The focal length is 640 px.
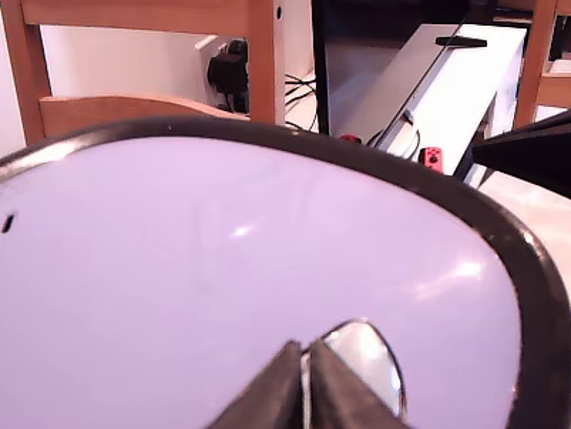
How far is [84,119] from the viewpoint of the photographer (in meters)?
0.651

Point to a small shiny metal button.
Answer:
(366, 362)

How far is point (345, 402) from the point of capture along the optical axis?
10.2cm

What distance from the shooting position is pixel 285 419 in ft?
0.328

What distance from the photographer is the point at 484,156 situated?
364 millimetres
